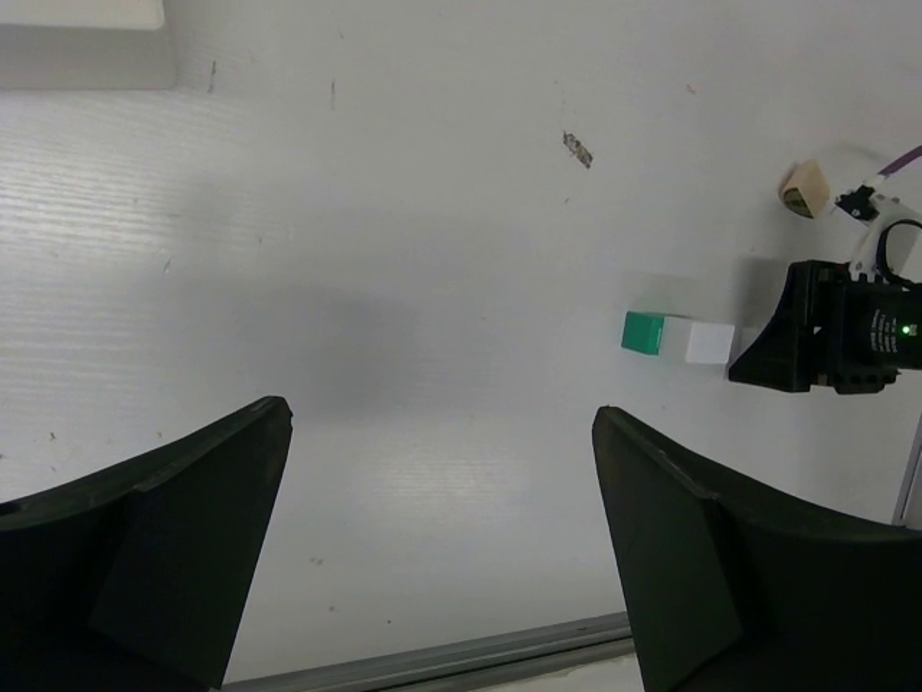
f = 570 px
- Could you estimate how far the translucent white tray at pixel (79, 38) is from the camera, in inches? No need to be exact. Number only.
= 8
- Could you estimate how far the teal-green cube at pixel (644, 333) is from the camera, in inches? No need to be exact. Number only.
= 17
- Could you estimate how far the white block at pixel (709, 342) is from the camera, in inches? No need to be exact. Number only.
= 16
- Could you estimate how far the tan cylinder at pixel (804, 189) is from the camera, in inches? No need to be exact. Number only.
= 19
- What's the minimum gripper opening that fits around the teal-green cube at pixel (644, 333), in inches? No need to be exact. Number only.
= 1
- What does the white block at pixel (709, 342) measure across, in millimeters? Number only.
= 30
